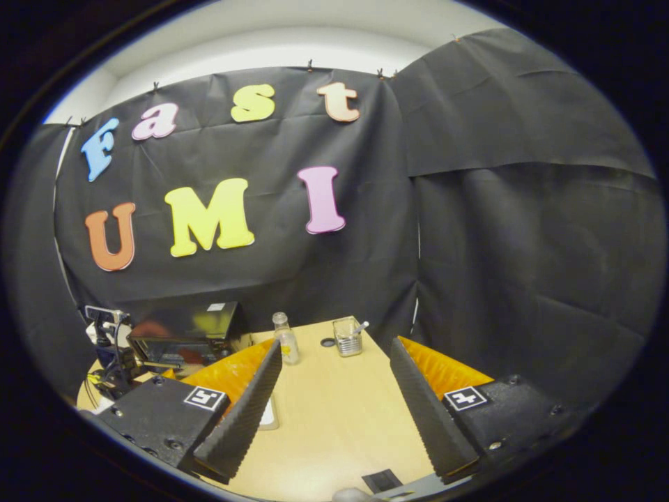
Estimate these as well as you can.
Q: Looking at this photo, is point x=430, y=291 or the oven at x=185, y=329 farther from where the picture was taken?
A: Point x=430, y=291 is more distant.
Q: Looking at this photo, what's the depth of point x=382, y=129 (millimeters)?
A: It's 933 mm away.
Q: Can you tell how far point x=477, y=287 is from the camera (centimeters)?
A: Depth: 73.6 cm.
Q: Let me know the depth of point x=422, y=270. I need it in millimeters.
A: It's about 1047 mm away.
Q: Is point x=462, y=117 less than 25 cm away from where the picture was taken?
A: Nope.
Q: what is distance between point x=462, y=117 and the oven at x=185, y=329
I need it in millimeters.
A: Somewhere around 1231 mm.
